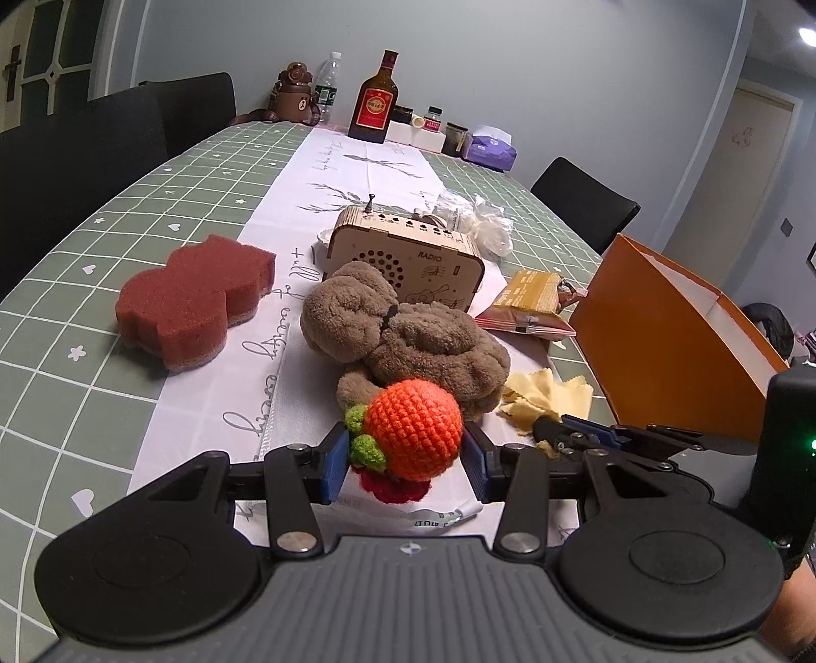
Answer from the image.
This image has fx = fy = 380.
To get to the knitted orange at (414, 419), what vertical direction in the photo does the red-brown sponge need to move in?
(a) down
(b) up
(a) down
Is the width of the knitted orange at (414, 419) too great for fingers that open to 8 cm?
(a) Yes
(b) No
(b) No
Direction check: does moving the knitted orange at (414, 419) to the red-brown sponge mean going left or right in the image?
(a) right
(b) left
(b) left
camera-relative depth of the red-brown sponge versus the knitted orange at (414, 419): closer or farther?
(a) farther
(b) closer
(a) farther
